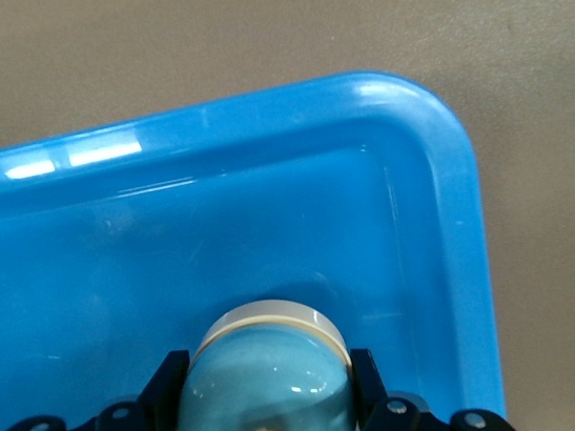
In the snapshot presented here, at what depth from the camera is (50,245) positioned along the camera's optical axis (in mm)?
171

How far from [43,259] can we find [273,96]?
0.123 m

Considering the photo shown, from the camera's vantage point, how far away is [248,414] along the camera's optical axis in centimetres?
11.5

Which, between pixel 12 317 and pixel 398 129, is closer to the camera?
pixel 398 129

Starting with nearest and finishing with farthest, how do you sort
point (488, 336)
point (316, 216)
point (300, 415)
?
point (300, 415) → point (488, 336) → point (316, 216)

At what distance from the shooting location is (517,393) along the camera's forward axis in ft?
0.565

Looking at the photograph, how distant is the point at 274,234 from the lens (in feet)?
0.536

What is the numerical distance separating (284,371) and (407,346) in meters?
0.070

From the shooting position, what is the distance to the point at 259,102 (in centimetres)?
12.4

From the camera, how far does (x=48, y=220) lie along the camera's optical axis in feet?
0.553

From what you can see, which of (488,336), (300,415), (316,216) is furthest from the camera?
(316,216)

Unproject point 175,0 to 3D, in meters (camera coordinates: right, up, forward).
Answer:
(-0.042, 0.081, 0.154)

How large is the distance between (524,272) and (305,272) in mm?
89

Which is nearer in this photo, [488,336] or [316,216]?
[488,336]

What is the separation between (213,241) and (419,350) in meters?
0.095

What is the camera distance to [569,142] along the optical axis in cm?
15.2

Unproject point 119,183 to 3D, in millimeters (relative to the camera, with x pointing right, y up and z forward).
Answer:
(-63, 12, 153)

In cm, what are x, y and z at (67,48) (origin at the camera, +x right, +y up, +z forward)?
(-8.6, 6.5, 16.0)

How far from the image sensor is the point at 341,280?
0.164m

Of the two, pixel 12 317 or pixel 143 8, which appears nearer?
pixel 143 8

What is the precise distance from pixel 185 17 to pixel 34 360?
0.162 m

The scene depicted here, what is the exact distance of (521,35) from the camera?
14.7cm

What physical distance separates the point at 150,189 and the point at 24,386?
113 millimetres
